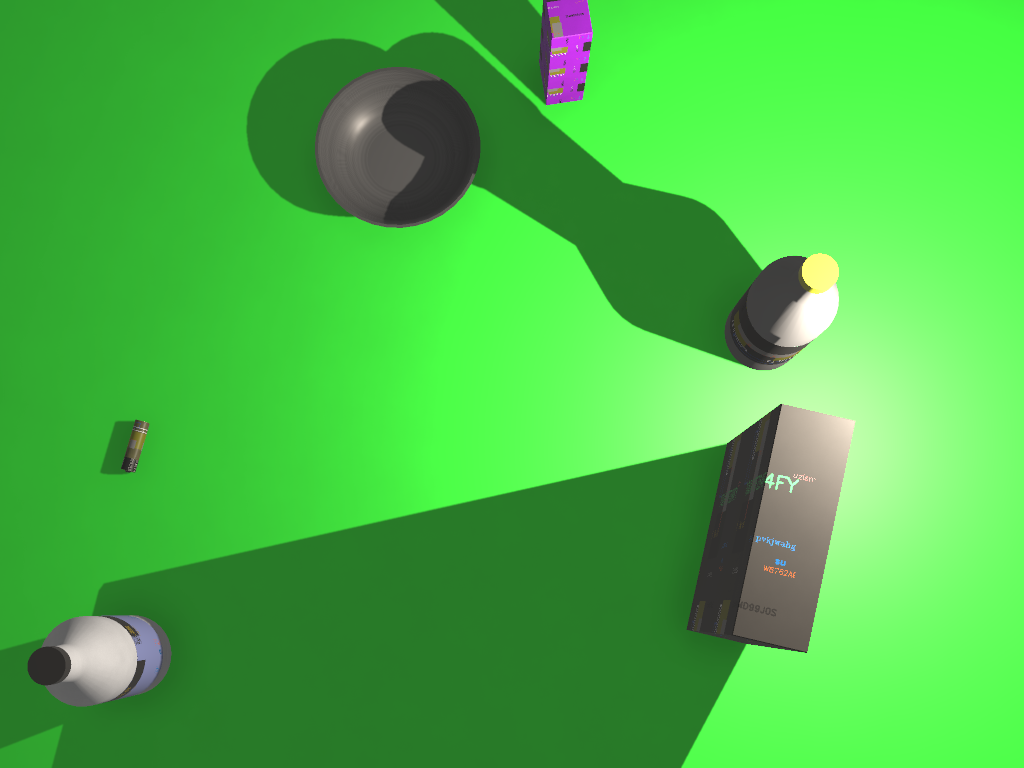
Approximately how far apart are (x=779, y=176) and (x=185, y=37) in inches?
24.23

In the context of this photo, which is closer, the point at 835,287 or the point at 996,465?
the point at 835,287

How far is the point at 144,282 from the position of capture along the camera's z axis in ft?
5.401

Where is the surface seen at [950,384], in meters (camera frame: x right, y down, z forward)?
(0.432, 0.000, 1.637)

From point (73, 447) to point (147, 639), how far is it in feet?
0.747

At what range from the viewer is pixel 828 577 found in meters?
1.611

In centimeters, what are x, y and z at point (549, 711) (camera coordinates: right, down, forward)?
(3.6, 31.4, 159.2)

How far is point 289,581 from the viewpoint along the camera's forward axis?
1.608 meters

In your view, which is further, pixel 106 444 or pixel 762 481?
pixel 106 444

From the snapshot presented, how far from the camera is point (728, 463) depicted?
1575mm

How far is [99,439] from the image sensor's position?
1.625 metres

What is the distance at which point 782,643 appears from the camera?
128.4 cm

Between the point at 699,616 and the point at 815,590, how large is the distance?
0.810 feet

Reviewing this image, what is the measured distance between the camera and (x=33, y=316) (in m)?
1.641

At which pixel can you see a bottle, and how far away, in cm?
(101,659), 138.1 cm

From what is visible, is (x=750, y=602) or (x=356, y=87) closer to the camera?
(x=750, y=602)

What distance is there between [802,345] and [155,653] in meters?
0.653

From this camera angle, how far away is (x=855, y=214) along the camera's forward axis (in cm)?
165.9

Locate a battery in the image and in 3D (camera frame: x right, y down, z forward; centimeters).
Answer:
(135, 446), at (-36.5, 6.1, 161.0)
